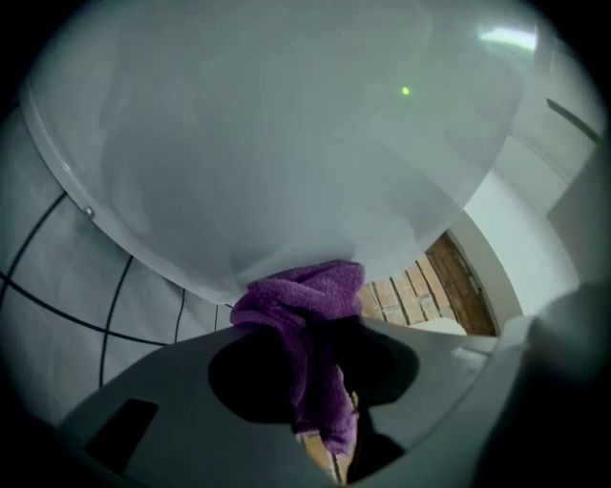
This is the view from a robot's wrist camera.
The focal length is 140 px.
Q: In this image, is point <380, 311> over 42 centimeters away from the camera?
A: No
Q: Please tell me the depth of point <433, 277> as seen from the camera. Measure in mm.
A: Approximately 356 millimeters
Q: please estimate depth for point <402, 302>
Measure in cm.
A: Approximately 32.4 centimeters
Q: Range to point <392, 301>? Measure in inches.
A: Approximately 12.9 inches
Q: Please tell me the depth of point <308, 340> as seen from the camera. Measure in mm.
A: Approximately 79 millimeters
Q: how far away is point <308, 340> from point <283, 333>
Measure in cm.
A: Approximately 1.8 centimeters
